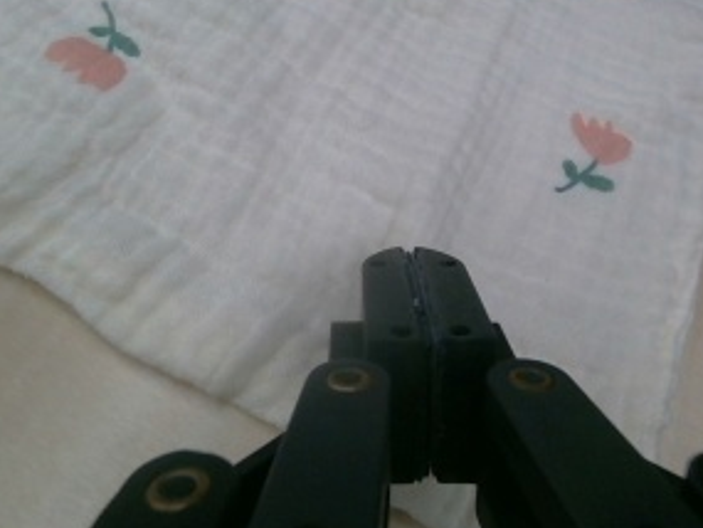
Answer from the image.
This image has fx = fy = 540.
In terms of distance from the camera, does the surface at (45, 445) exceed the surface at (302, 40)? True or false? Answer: False.
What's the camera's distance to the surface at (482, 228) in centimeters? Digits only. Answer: 13.0
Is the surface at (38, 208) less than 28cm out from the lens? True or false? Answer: True.
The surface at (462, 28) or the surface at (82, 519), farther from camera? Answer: surface at (462, 28)
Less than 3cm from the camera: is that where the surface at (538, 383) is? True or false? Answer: False.
